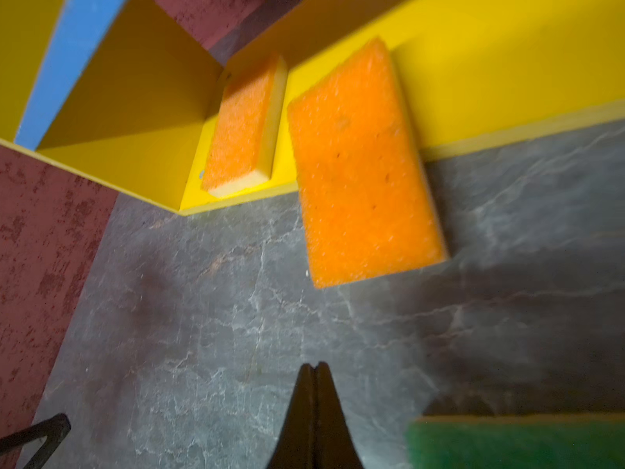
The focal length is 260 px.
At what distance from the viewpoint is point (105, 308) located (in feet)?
1.22

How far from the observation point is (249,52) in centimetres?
30.2

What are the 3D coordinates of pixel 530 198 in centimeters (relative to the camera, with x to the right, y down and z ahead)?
(9.4, -1.5, 11.5)

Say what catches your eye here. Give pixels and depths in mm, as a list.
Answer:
- overhanging orange sponge (362,170): 137 mm

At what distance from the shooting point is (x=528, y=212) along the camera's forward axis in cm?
11.4

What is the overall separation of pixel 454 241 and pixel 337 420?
9.5 cm

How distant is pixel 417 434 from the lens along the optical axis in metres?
0.10

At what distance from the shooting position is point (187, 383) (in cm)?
21.6

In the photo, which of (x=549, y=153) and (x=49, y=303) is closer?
(x=549, y=153)

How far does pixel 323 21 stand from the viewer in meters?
0.23

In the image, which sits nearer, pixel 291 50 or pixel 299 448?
pixel 299 448

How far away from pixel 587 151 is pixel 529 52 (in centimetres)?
4.9

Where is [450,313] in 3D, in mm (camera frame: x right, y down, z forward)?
(62, 33, 121)

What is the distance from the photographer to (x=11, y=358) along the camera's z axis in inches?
17.25

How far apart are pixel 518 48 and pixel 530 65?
0.01m

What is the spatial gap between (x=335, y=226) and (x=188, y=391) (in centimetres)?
18.0

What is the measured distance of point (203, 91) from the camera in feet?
1.06

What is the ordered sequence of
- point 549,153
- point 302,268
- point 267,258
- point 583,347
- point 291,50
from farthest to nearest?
point 291,50, point 267,258, point 302,268, point 549,153, point 583,347
